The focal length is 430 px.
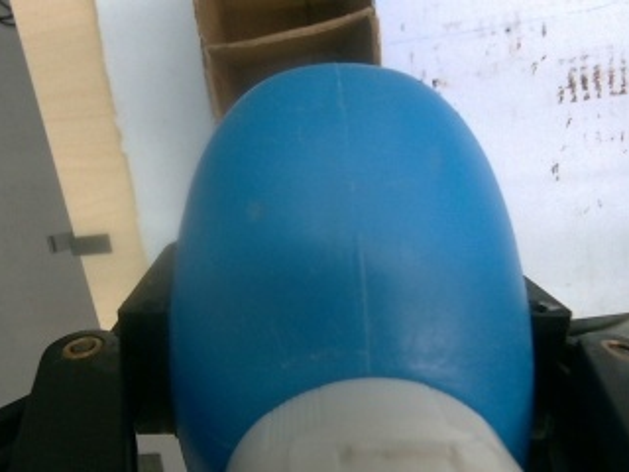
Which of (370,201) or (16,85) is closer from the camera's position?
(370,201)

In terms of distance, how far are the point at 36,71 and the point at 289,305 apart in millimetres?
460

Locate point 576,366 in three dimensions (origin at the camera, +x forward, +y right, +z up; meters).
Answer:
(0.074, 0.043, -0.022)

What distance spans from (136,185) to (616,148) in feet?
1.534

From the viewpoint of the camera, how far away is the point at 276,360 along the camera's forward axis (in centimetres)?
6.2

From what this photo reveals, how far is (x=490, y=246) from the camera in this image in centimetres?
7.2

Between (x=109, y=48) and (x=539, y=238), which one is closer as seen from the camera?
(x=109, y=48)

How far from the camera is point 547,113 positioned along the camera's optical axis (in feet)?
1.365

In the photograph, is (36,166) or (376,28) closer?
(376,28)

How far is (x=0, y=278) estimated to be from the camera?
107.2 cm

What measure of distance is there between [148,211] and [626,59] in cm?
47.2

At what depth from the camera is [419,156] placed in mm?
72

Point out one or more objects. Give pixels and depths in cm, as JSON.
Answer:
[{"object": "blue bottle", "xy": [346, 258], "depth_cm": 6.5}]

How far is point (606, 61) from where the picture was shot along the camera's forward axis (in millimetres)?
408

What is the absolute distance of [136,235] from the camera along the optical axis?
44.1 cm

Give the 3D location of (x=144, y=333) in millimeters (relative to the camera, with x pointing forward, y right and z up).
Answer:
(73, -30, -17)

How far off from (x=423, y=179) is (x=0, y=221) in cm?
127.6

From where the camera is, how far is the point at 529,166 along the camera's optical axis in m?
0.428
